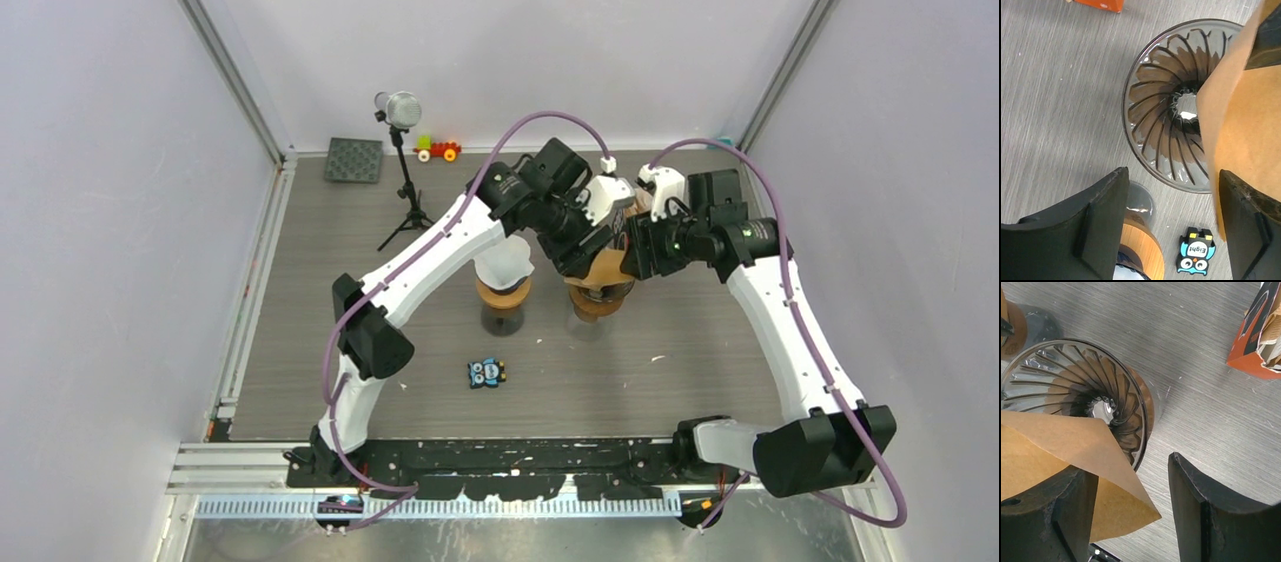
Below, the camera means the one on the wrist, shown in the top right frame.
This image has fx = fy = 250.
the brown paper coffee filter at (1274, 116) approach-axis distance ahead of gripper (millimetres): 22
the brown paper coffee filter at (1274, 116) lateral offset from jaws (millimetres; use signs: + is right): +58
